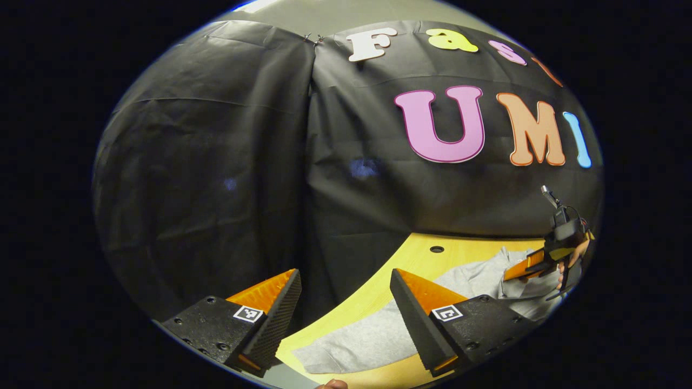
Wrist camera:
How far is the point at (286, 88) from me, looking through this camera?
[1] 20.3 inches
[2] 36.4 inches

[1] 20.3 inches

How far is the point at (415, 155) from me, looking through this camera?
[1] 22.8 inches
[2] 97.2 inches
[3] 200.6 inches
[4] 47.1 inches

[1] 22.8 inches

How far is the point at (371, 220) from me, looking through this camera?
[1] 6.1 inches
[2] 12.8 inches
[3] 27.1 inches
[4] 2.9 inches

[3] 27.1 inches

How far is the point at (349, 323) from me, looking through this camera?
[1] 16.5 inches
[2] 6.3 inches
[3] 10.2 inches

[3] 10.2 inches

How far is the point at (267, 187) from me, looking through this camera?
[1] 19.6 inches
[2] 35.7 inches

[1] 19.6 inches

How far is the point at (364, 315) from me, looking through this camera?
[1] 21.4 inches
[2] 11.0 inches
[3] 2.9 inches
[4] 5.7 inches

[2] 11.0 inches

